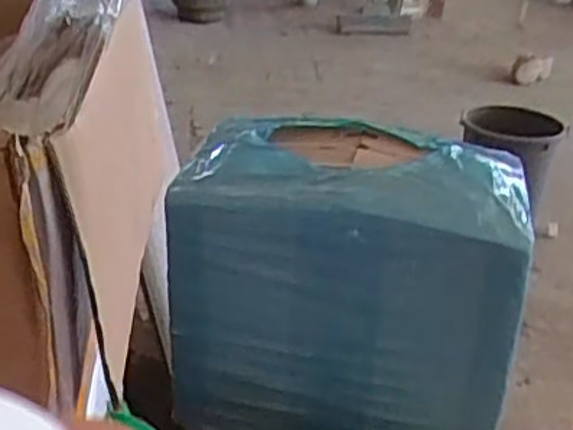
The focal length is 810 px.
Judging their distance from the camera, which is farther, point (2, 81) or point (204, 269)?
point (204, 269)

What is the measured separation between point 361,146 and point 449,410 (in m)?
0.352

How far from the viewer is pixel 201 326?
100.1 cm

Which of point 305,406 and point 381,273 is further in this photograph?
point 305,406

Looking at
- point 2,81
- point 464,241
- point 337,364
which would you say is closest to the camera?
point 2,81

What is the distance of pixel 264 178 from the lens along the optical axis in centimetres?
96.8

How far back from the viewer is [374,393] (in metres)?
1.017

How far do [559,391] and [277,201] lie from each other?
3.407ft

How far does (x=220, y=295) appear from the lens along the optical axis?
3.207 feet

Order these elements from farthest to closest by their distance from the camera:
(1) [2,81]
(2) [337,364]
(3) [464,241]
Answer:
(2) [337,364]
(3) [464,241]
(1) [2,81]

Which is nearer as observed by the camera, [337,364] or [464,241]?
[464,241]

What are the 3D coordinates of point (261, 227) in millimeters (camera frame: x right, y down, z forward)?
(-28, 14, 931)

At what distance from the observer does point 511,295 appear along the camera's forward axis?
36.80 inches

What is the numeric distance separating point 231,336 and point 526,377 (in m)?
0.955

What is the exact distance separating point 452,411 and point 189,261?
379 mm

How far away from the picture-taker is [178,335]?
1.015 meters

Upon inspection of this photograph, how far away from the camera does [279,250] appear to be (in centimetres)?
94.0

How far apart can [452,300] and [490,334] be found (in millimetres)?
70

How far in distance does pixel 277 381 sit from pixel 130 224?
1.522 feet

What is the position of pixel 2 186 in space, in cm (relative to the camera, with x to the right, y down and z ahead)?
(-12.8, -1.3, 35.7)

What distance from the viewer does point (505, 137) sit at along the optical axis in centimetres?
221.6

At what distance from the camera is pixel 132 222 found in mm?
627

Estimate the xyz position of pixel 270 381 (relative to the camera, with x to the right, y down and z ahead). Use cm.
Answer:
(-2.0, 21.3, 102.8)
